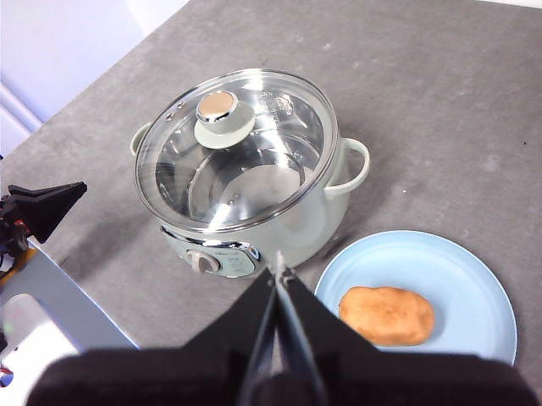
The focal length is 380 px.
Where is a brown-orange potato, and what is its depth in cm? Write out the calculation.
Location: (387, 315)
Edges: (385, 345), (387, 287)
Span in pixels = sqrt((387 - 385)**2 + (345 - 287)**2) = 58 px
True span ~ 5.6 cm
Distance from the camera = focal length * true span / span in pixels = 380 * 5.6 / 58 = 36.7 cm
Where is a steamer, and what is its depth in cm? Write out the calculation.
Location: (296, 229)
Edges: (167, 237), (332, 107)
Span in pixels = sqrt((332 - 167)**2 + (237 - 107)**2) = 210 px
True span ~ 23.8 cm
Distance from the camera = focal length * true span / span in pixels = 380 * 23.8 / 210 = 43.1 cm
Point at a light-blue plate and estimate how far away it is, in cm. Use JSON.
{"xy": [474, 280], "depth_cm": 41.5}
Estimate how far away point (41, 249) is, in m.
0.604
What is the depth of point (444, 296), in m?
0.420
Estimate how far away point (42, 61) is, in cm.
134.2
